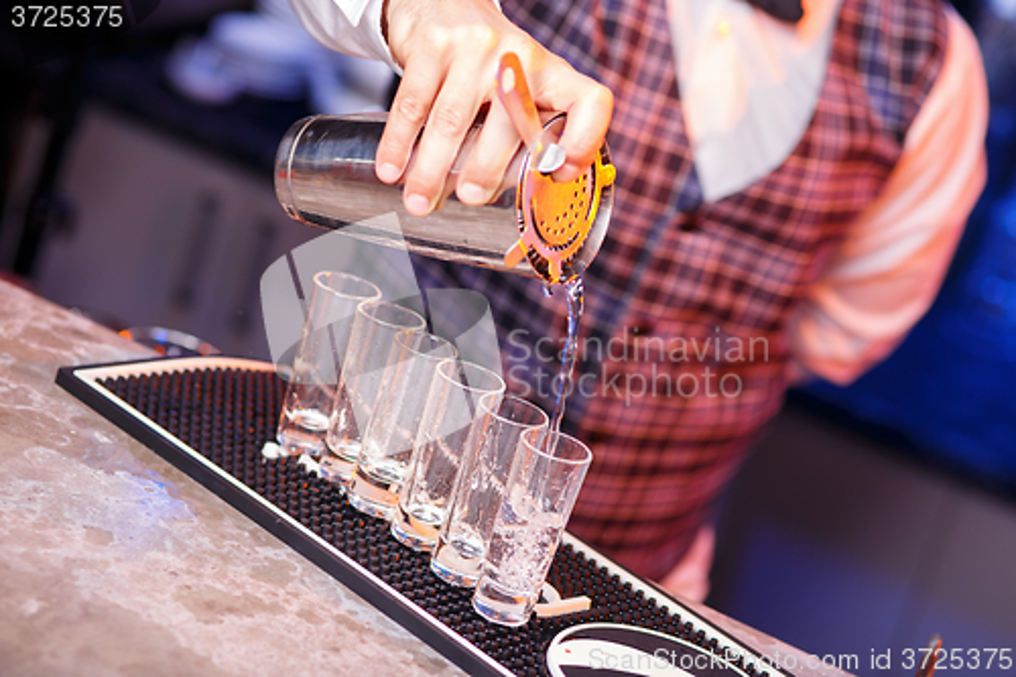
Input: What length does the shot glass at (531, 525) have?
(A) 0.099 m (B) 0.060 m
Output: A
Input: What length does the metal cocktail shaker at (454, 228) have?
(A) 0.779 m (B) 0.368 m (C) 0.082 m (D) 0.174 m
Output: D
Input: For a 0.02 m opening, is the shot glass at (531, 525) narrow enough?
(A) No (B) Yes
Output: A
